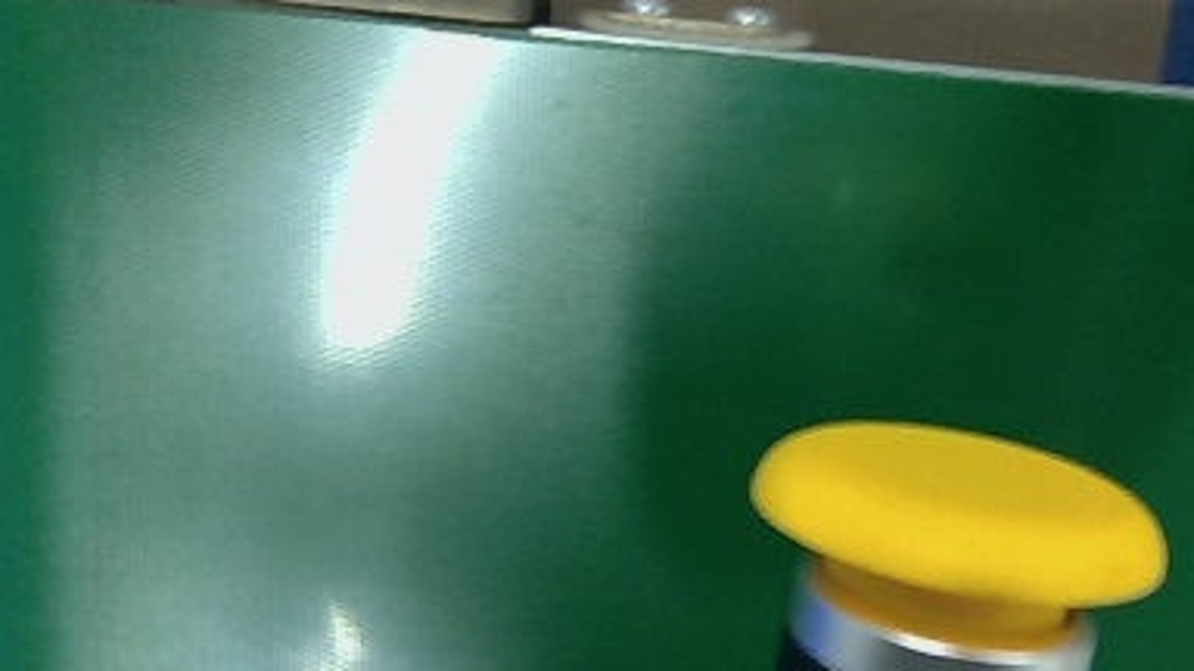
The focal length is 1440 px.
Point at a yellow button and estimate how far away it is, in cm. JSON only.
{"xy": [953, 514], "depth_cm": 14.3}
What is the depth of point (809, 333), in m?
0.208
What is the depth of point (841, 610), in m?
0.141
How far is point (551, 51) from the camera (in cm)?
19.9
